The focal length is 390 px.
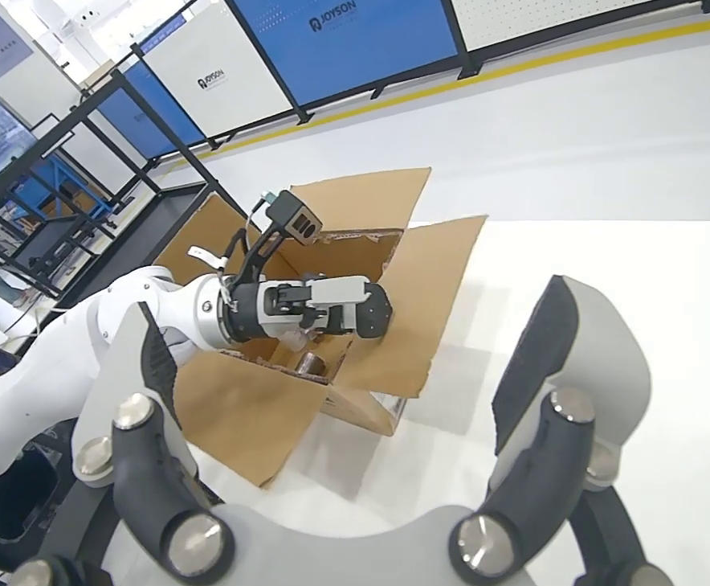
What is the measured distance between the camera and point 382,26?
236.0 centimetres

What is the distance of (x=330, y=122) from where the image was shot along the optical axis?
3.015 meters

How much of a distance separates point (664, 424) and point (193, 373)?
0.566 m

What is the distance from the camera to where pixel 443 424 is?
505 mm

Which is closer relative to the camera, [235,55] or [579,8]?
[579,8]

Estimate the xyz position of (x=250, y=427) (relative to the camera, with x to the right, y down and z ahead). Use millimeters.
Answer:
(-114, 147, 432)

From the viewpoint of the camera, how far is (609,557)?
7.3 cm

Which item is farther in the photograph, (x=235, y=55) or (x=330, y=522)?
(x=235, y=55)

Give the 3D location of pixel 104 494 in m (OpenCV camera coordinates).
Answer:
(-0.049, 0.040, 0.078)

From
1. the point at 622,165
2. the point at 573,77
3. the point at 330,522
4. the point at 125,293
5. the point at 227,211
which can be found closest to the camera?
the point at 125,293

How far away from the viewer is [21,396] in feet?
1.269

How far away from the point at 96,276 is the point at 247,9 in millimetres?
2508

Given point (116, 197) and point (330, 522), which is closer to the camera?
point (330, 522)

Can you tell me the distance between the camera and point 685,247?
0.468 m

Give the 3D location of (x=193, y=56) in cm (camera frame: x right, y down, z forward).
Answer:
(-138.9, -197.0, 311.5)

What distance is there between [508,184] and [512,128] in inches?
16.50

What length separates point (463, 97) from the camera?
7.243 ft

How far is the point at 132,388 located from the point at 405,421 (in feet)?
1.596

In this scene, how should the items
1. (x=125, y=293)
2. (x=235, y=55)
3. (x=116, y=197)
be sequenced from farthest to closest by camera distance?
(x=116, y=197), (x=235, y=55), (x=125, y=293)

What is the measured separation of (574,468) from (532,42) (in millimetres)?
2635

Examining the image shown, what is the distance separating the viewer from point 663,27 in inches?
65.81

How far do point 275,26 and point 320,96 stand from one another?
614 millimetres

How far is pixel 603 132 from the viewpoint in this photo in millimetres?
1482
